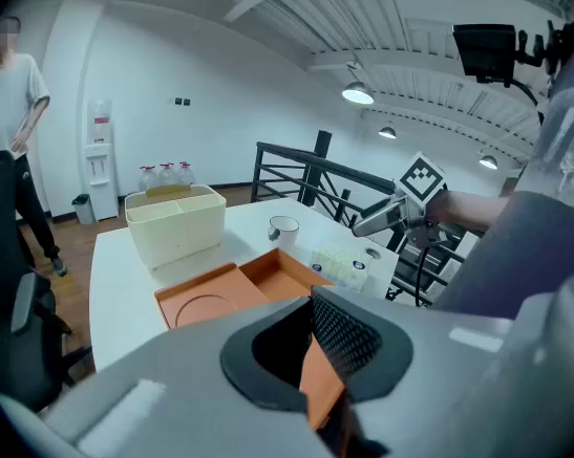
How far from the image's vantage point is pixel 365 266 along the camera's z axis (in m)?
0.363

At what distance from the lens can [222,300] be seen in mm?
243

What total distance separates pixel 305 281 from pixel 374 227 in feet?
0.635

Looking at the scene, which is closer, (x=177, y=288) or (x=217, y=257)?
(x=177, y=288)

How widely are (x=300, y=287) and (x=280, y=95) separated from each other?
3.399 meters

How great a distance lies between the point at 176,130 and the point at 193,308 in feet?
8.597

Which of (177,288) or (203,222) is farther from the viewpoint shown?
(203,222)

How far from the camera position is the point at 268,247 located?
1.506 feet

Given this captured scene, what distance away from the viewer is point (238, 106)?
2.164m

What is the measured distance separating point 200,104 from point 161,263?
259.1cm

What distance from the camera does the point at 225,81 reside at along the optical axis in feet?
5.852

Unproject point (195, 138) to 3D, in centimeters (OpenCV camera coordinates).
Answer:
(-142.6, -134.0, 204.7)

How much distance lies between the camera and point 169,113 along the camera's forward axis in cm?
159.2

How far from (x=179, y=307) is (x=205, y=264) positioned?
14.3 cm

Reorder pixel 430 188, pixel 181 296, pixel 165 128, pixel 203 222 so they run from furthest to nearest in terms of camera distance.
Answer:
1. pixel 165 128
2. pixel 203 222
3. pixel 181 296
4. pixel 430 188

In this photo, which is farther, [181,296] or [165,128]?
[165,128]

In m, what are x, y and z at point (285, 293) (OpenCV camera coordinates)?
(-0.004, 0.140, 0.332)

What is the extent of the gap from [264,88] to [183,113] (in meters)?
1.467

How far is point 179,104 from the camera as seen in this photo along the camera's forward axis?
1.597 m

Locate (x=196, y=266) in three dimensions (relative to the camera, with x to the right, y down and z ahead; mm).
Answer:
(-208, 89, 343)

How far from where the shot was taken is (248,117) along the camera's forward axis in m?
2.380

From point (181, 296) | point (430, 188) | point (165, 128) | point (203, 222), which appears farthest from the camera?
point (165, 128)

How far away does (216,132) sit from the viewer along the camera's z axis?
2.210 meters
